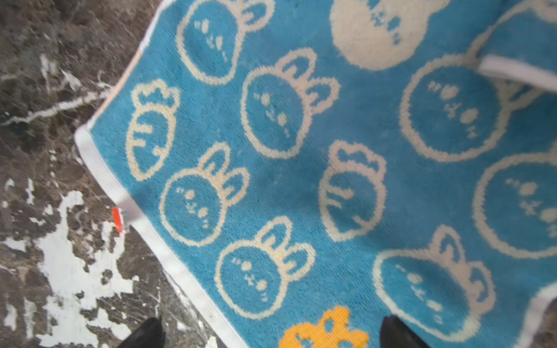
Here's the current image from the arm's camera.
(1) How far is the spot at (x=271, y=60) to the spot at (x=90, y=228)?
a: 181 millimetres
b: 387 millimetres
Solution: a
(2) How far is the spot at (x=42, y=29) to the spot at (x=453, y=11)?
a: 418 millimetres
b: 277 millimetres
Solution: b
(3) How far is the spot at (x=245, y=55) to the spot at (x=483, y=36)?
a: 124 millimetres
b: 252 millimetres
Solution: a
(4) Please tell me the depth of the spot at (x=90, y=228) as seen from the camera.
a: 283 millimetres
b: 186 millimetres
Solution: b
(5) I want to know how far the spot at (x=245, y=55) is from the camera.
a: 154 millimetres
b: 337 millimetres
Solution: a
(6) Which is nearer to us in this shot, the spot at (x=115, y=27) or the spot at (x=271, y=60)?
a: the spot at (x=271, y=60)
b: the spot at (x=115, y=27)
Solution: a
